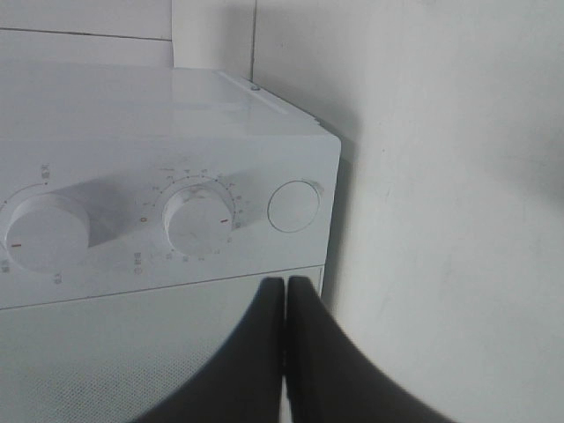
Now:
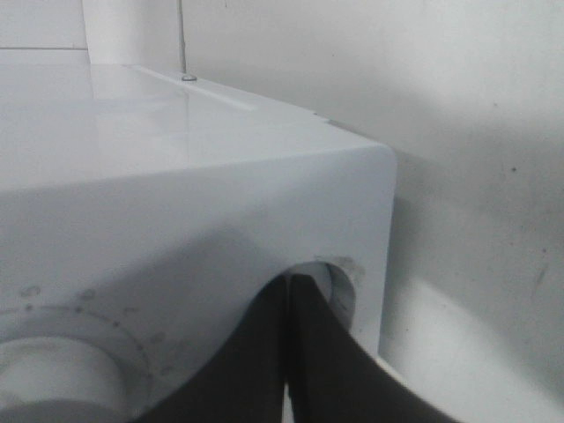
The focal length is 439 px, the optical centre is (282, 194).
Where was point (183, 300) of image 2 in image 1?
[250, 185]
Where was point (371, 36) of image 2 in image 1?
[345, 85]
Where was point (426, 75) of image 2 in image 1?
[362, 108]
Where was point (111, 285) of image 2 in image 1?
[227, 174]
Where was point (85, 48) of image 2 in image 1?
[170, 40]
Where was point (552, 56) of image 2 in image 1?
[394, 109]
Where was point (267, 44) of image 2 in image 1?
[302, 75]
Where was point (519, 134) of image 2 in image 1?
[385, 137]
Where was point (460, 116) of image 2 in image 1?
[371, 128]
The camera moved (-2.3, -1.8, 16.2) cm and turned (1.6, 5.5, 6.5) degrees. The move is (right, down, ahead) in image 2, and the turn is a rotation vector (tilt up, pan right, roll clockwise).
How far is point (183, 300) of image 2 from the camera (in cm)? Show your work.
Match in image 1: (250, 185)
Lens distortion: small
Without the rotation = (250, 185) rotated by (-1.6, -5.5, -6.5) degrees = (207, 203)
Parallax in y = 203 − 300 = -97 px
Pixels from centre = 203 − 194 = 9 px
Depth = (focal length × move down − pixels from centre × move ahead) / parallax = (439 × (-1.8) − 9 × 16.2) / (-97) = (-790.2 − 145.8) / (-97) = -936 / (-97) = 9.6 cm
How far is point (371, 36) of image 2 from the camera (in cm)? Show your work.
Match in image 1: (345, 85)
Lens distortion: small
Without the rotation = (345, 85) rotated by (-1.6, -5.5, -6.5) degrees = (290, 95)
Parallax in x = 290 − 371 = -81 px
Pixels from centre = 290 − 282 = 8 px
Depth = (focal length × move right − pixels from centre × move ahead) / parallax = (439 × (-2.3) − 8 × 16.2) / (-81) = (-1009.7 − 129.6) / (-81) = -1139.3 / (-81) = 14.1 cm
